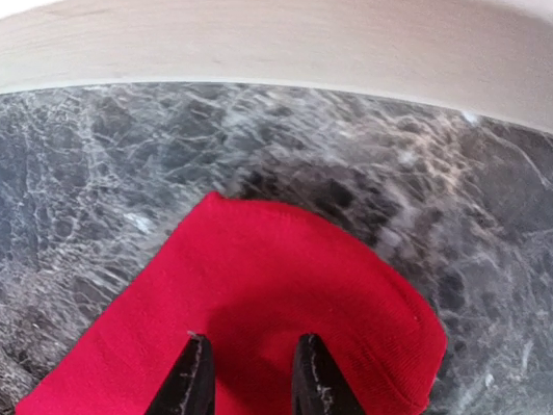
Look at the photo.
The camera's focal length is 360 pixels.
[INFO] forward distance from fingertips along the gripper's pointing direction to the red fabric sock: 1.8 cm
